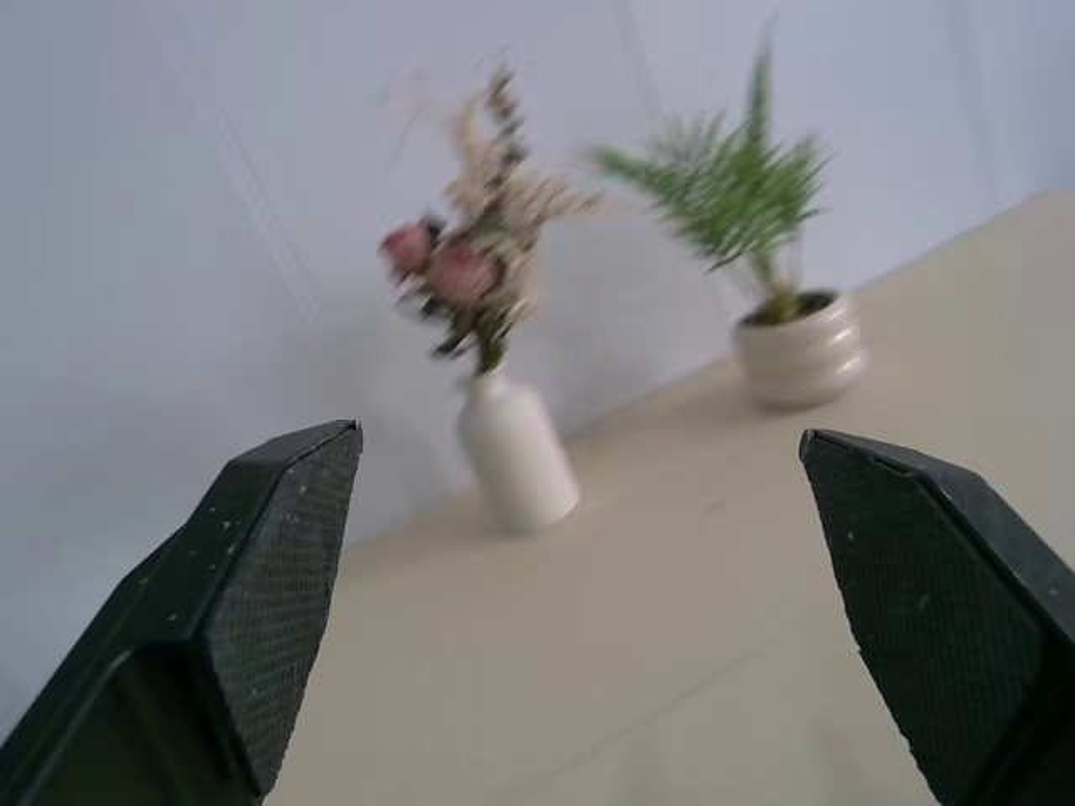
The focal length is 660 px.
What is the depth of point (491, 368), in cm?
57.9
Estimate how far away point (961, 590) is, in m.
0.067
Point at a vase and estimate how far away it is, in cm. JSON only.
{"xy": [516, 455], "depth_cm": 58.3}
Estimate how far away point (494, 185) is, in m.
0.502
